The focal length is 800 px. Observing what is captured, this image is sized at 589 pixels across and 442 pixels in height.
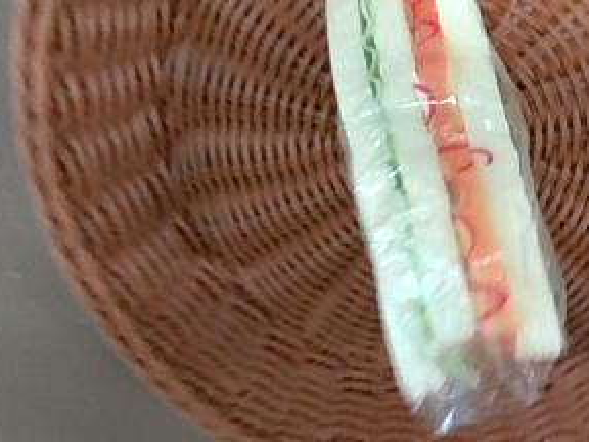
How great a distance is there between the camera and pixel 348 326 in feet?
1.126

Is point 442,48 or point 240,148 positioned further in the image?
point 240,148

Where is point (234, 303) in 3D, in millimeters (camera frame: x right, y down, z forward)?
(-25, 36, 349)

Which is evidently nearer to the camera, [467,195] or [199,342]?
[467,195]

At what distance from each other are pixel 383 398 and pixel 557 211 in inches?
4.35

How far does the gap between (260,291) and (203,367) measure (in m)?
0.041

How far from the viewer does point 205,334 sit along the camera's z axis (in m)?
0.337

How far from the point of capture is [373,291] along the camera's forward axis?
0.334m

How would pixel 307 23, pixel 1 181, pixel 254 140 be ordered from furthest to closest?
pixel 1 181, pixel 254 140, pixel 307 23

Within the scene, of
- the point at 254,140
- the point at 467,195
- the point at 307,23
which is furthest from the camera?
the point at 254,140

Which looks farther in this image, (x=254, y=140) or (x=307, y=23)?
(x=254, y=140)

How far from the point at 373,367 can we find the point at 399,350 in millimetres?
135

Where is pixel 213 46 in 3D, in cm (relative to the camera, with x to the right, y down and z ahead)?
(-2.9, -6.5, 32.0)

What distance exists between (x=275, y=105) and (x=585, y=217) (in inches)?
5.10

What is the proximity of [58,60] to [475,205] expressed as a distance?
157mm

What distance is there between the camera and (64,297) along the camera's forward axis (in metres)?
0.384

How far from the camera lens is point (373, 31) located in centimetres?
25.6

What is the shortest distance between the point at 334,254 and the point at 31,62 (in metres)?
0.130

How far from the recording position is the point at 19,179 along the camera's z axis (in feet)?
1.210

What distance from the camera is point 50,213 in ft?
1.019

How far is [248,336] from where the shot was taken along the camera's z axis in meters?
0.346

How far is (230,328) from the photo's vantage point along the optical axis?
0.344 meters

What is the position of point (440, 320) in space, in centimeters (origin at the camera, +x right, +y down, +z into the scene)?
(4.0, 2.7, 21.4)
